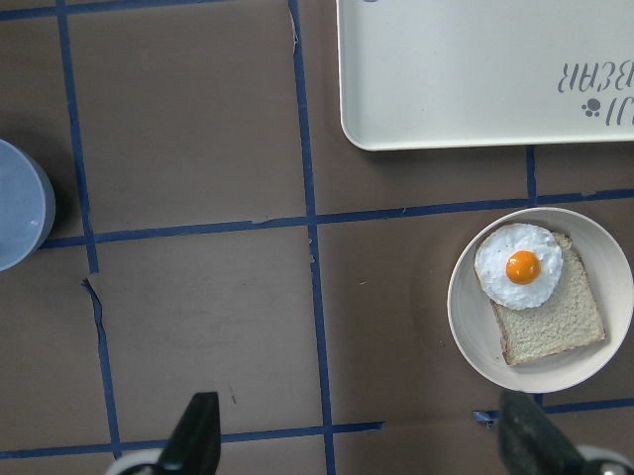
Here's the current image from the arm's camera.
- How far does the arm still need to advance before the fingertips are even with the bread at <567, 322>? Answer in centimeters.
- Around 32.5 centimeters forward.
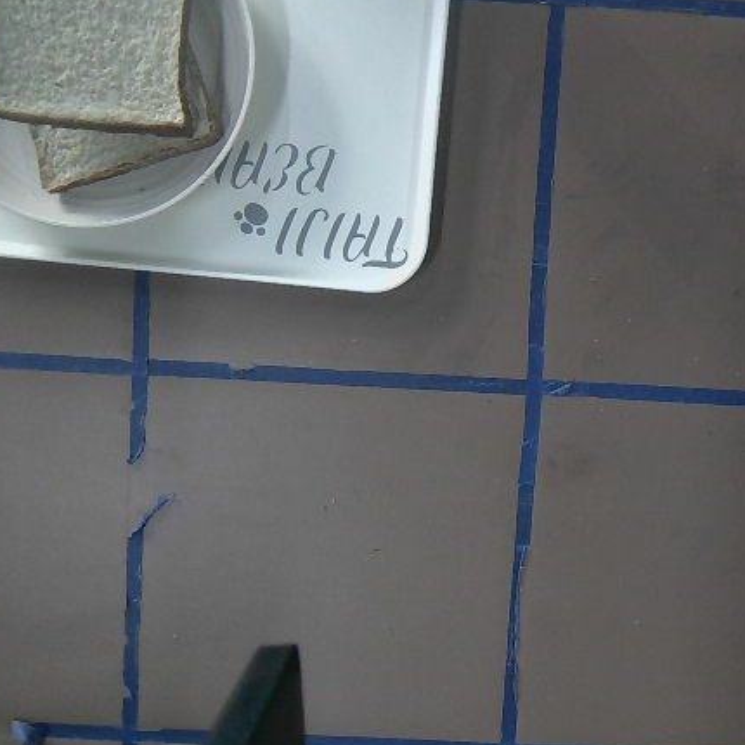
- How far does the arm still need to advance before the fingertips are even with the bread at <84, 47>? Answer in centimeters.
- Around 30.5 centimeters forward.
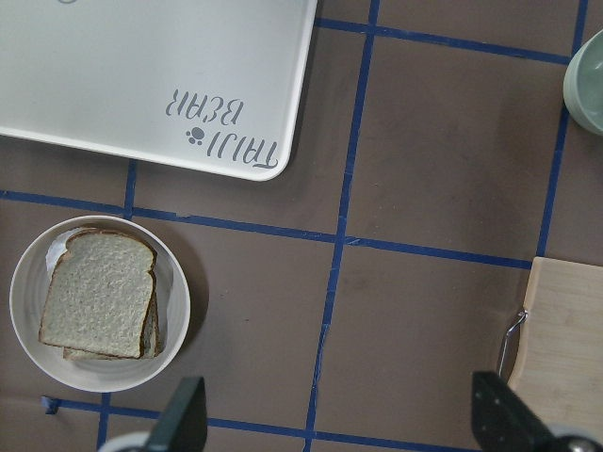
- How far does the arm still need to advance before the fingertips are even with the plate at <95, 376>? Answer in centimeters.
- Around 32.5 centimeters forward.
